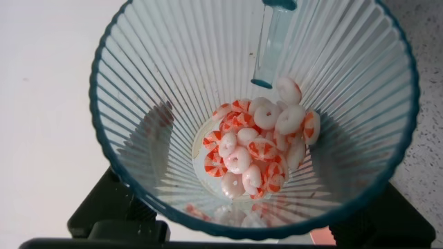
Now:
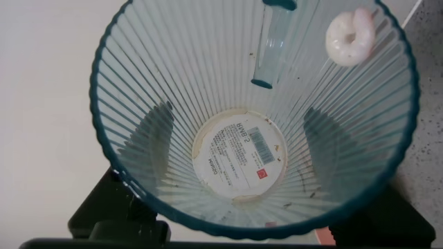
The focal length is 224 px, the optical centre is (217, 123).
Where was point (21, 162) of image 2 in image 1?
out of view
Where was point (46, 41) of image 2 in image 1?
out of view
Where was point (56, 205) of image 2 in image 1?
out of view
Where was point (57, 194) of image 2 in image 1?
out of view
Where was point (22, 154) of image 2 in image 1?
out of view
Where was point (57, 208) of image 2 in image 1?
out of view
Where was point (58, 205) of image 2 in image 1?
out of view
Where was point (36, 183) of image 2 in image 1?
out of view
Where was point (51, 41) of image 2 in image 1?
out of view
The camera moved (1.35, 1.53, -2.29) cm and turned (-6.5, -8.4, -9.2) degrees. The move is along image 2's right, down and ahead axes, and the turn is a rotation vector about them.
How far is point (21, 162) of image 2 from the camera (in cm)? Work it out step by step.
In image 1: out of view, so can't triangulate
Depth by eye ≈ 36.9 cm
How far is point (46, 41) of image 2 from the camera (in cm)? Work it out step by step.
In image 1: out of view, so can't triangulate
Depth by eye ≈ 34.0 cm
